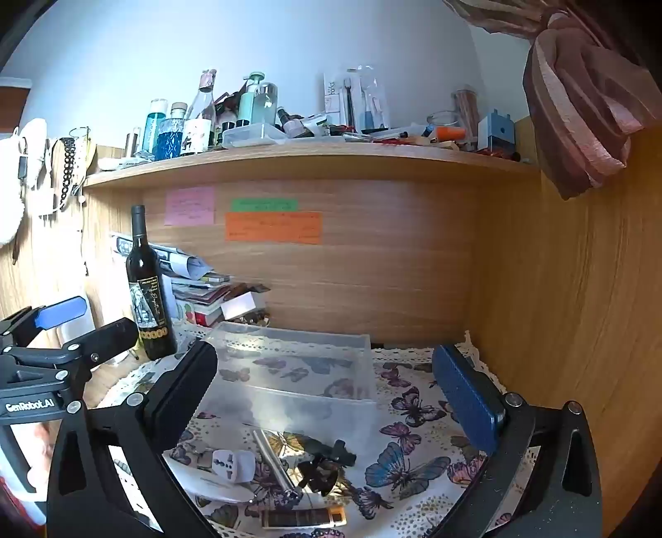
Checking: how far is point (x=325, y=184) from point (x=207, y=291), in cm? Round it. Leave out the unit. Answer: 30
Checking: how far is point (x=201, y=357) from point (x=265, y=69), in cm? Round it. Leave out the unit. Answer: 61
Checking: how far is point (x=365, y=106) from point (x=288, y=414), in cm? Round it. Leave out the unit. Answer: 50
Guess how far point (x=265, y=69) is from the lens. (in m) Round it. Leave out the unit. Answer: 0.43
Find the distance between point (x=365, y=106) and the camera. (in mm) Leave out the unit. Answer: 391
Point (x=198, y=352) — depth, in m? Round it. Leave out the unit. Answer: 0.09
